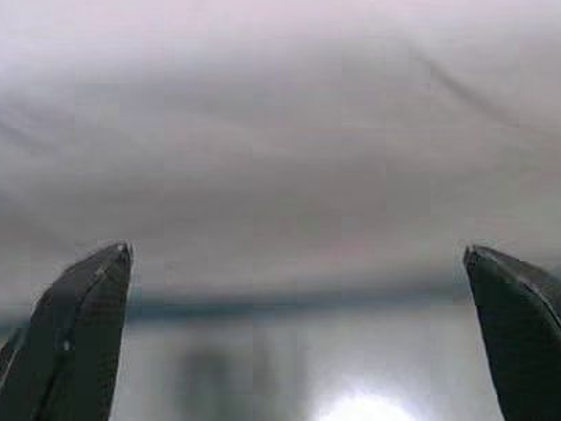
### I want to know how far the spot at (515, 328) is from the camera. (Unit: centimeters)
9.4 centimeters.

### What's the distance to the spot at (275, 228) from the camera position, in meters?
0.241 meters.

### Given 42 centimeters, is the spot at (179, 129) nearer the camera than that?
Yes.

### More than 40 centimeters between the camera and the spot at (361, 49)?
No.

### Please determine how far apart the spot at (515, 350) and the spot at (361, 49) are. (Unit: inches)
4.6 inches.

